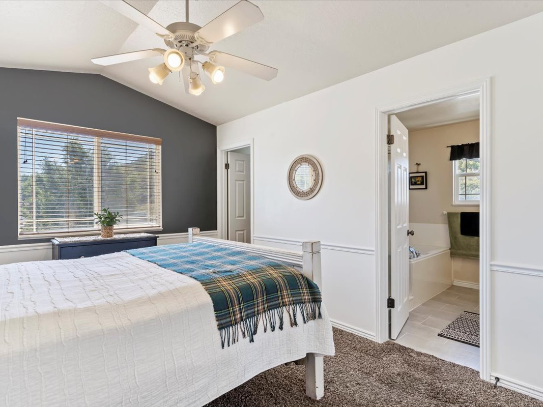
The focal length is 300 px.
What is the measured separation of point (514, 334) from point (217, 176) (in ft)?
12.6

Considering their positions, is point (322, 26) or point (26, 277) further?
point (322, 26)

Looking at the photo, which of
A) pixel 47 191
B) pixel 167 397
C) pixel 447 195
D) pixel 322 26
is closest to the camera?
pixel 167 397

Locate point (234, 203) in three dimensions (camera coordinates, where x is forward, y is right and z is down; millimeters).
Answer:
(4785, -596, 3)

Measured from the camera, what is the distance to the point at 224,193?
469cm

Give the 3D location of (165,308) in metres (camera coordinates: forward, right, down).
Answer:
(1.31, -0.47, 0.47)

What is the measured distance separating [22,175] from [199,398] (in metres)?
3.13

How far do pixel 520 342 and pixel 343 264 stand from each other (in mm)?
1407

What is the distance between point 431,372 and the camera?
225cm

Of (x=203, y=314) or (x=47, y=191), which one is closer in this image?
(x=203, y=314)

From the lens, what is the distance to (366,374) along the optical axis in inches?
86.8

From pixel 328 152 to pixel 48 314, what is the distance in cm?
269

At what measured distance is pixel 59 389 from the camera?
1.03 metres

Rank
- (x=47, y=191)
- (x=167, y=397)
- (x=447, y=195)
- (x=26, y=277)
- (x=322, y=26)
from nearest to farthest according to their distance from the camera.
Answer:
(x=167, y=397)
(x=26, y=277)
(x=322, y=26)
(x=47, y=191)
(x=447, y=195)

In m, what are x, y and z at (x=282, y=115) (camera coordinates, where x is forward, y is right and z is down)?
(3.67, 0.13, -1.09)

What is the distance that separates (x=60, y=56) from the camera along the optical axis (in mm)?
2904

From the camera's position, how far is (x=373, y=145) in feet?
9.12

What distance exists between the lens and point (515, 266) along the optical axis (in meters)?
2.06

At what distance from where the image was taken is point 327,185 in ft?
10.4

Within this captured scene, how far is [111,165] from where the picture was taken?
12.2 ft

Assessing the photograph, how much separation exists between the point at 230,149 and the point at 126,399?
12.4ft

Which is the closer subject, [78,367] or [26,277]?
[78,367]

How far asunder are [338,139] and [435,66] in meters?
1.01
